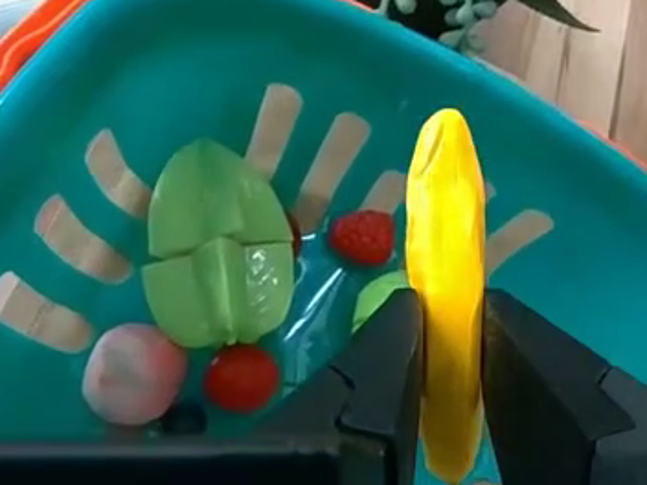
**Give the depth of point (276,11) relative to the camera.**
6.9 in

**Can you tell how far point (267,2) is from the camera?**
6.8 in

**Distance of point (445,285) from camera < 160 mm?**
Yes

